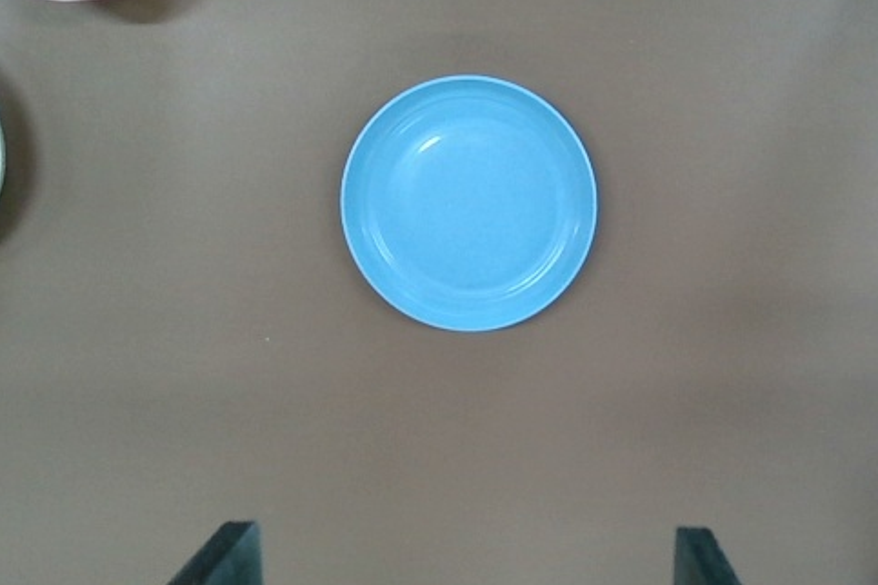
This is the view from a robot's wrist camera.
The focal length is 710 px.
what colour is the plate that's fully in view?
it's a bright light blue.

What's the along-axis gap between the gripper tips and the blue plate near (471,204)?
41.6 centimeters.

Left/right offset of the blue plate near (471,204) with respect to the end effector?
Left by 2.5 centimeters.

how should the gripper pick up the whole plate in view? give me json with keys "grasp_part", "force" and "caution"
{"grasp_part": "rim", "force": "gentle but firm", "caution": "keep it level and don't let the shiny surface slip"}

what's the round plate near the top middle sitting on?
a plain brownish surface

